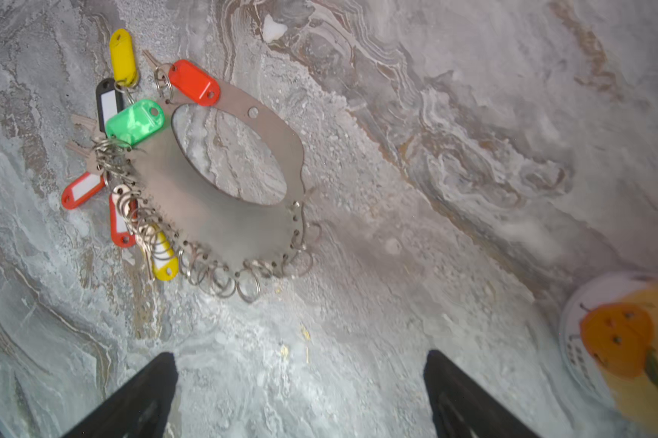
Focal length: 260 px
Q: Which direction should the gripper move sideways to give the orange-red tag @ (191, 79) a wide berth?
a) left
b) right
A: b) right
Q: Would the yellow tag @ (120, 43) be too far away for the gripper fingertips to reach if they can move at most 40 centimetres in a straight line?
a) Yes
b) No
A: b) No
Q: The green tag @ (138, 121) to the right of fingertips?
a) Yes
b) No
A: b) No
Q: Which vertical direction, in this photo, should the gripper move to close the distance between itself and the green tag @ (138, 121)?
a) up
b) down
A: a) up
